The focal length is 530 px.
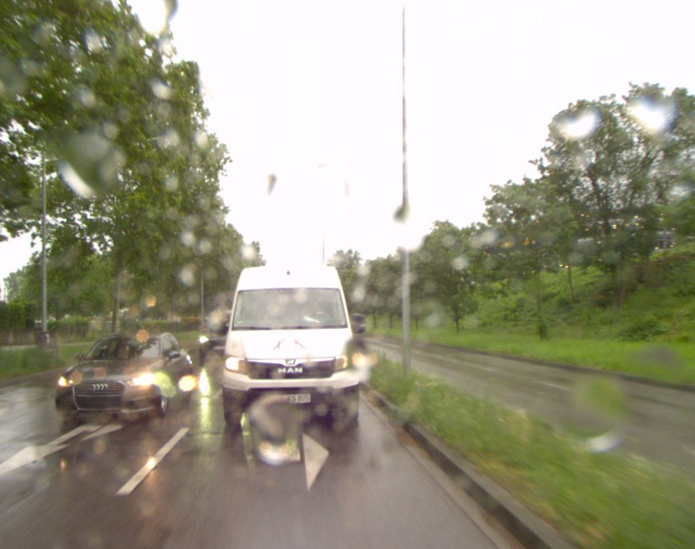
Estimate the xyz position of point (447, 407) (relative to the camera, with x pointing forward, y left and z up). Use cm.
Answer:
(735, -133, -183)

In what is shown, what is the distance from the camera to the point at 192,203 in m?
28.0

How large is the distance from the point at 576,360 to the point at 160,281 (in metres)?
30.9

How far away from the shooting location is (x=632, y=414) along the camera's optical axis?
10.4 m

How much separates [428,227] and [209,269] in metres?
41.7

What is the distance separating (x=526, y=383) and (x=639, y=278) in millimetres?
25346

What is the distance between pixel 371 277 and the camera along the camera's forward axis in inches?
2868

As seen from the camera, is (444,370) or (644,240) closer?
(444,370)

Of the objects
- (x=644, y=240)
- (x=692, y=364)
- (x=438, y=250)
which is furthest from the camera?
(x=438, y=250)

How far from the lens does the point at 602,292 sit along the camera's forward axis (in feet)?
125

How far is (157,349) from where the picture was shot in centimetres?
943

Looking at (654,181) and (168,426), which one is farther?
(654,181)

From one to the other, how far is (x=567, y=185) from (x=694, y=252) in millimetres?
8009

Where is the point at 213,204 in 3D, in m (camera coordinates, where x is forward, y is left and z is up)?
(27.32, 7.02, 3.52)

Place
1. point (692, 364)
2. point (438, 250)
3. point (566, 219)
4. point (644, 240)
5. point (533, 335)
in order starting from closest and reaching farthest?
point (692, 364), point (566, 219), point (644, 240), point (533, 335), point (438, 250)

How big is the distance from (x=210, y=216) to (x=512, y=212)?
16469 mm

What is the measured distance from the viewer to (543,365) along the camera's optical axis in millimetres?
20816

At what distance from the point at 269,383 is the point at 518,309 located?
43.9 metres

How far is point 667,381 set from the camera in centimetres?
1464

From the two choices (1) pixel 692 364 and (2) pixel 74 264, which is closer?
(1) pixel 692 364

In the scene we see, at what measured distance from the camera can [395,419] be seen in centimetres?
705

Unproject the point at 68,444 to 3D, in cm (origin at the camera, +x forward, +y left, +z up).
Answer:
(697, 395, -240)

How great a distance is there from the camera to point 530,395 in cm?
1267
